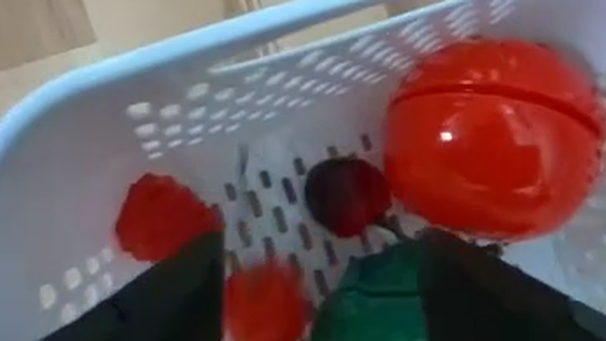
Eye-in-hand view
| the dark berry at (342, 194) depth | 15.8 cm |
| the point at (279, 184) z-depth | 16.7 cm |
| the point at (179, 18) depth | 16.9 cm |
